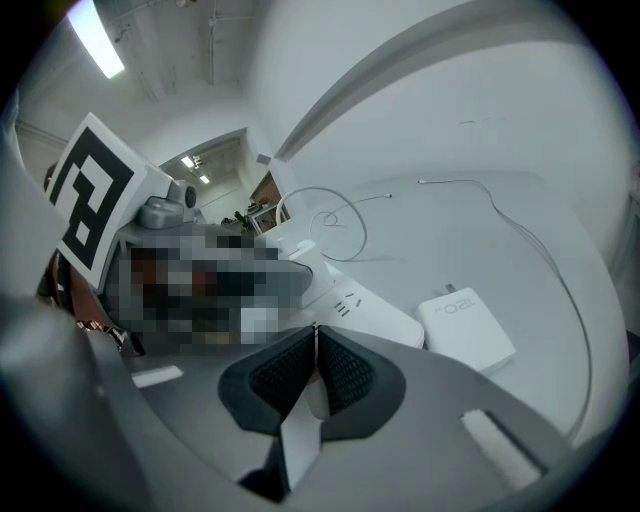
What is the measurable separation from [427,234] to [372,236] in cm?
10.3

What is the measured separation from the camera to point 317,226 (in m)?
0.490

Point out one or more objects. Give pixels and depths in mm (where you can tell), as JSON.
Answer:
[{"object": "large charger", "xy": [466, 327]}, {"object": "power strip", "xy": [375, 319], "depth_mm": 110}]

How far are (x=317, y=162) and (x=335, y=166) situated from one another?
348 millimetres

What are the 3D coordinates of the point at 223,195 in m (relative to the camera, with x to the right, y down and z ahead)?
(-3.648, -2.194, 4.911)

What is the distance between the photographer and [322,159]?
1550 millimetres

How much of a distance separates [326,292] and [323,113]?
5.462 feet

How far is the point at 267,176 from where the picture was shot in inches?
139.77

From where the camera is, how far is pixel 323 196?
6.474ft

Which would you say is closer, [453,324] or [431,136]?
[453,324]

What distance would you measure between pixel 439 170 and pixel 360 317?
3.326ft

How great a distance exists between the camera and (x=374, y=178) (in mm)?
1107

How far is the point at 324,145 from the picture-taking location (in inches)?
54.79

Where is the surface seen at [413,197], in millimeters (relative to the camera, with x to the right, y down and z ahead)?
(288, -174, 407)

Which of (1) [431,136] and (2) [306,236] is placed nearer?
(2) [306,236]

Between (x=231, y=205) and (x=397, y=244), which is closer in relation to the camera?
(x=397, y=244)

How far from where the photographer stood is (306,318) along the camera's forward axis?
13.7 cm

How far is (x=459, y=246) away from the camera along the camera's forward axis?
0.557 ft
